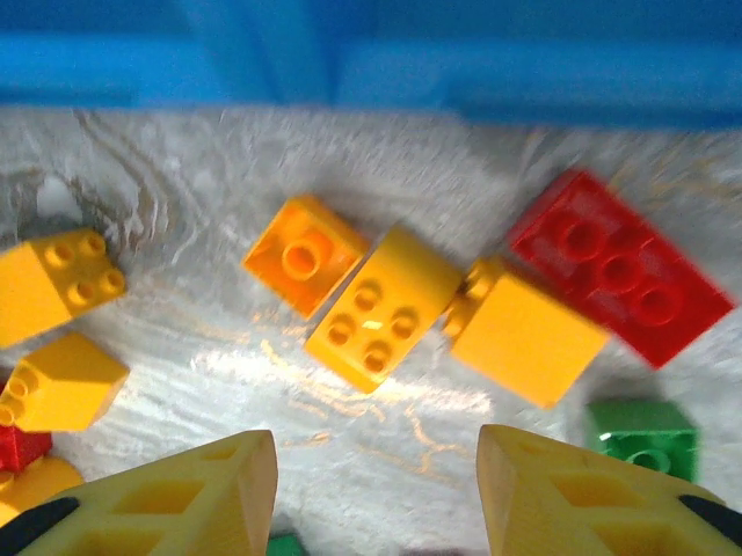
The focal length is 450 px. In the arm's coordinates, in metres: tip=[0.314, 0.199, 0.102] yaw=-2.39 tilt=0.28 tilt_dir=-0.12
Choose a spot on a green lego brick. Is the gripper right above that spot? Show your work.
Green lego brick: at (650, 434)
Going straight down, the gripper lands at: (410, 336)
Gap right in the image ~ 0.083 m
Gap up in the image ~ -0.037 m
Image right, in the arm's axes = (cos(yaw), sin(yaw)) = (cos(-2.39), sin(-2.39)) = (-0.731, -0.683)
Image up, in the arm's axes = (-sin(yaw), cos(yaw)) = (0.683, -0.731)
Move = gap right * image right + gap up * image up = 0.083 * (-0.731, -0.683) + (-0.037) * (0.683, -0.731) = (-0.086, -0.030) m
Target = tip + move = (0.314, 0.199) + (-0.086, -0.030) = (0.228, 0.169) m
Length of the move = sqrt((-0.086)**2 + (-0.030)**2) = 0.091 m
Lined up (within 0.02 m)? 0.091 >= 0.02, so no
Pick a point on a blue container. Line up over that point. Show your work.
Blue container: at (619, 63)
Going straight down, the gripper lands at: (410, 336)
Gap right in the image ~ 0.049 m
Gap up in the image ~ 0.077 m
Image right, in the arm's axes = (cos(yaw), sin(yaw)) = (cos(-2.39), sin(-2.39)) = (-0.731, -0.683)
Image up, in the arm's axes = (-sin(yaw), cos(yaw)) = (0.683, -0.731)
Move = gap right * image right + gap up * image up = 0.049 * (-0.731, -0.683) + 0.077 * (0.683, -0.731) = (0.017, -0.090) m
Target = tip + move = (0.314, 0.199) + (0.017, -0.090) = (0.331, 0.109) m
Length of the move = sqrt(0.017**2 + (-0.090)**2) = 0.092 m
Lined up before moving (within 0.02 m)? 0.092 >= 0.02, so no
